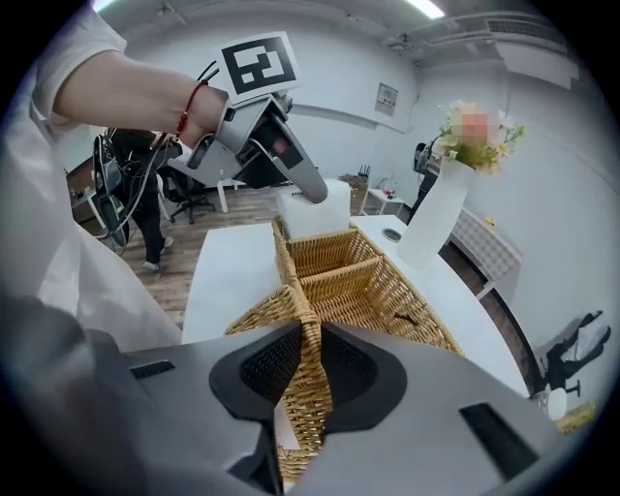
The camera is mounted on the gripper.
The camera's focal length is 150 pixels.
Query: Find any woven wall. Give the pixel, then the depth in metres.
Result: (308, 350), 0.100 m
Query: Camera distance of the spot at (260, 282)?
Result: 0.243 m
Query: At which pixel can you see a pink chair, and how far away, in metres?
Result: not in this picture
